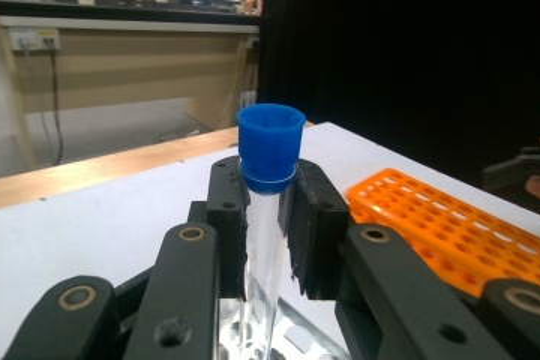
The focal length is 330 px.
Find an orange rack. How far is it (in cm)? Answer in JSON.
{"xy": [476, 249], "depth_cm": 33.6}
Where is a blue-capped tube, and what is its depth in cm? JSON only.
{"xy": [279, 131], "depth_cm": 8.6}
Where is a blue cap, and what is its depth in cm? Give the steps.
Position in the image: (261, 155)
Edges: (271, 104), (271, 192)
Size in pixels = 192 − 104 = 88 px
True size ≈ 2.6 cm
Distance from the camera = focal length × true size / size in pixels = 330 × 2.6 / 88 = 9.8 cm
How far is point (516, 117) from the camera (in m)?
0.925
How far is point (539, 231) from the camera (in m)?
0.456
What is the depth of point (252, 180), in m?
0.095
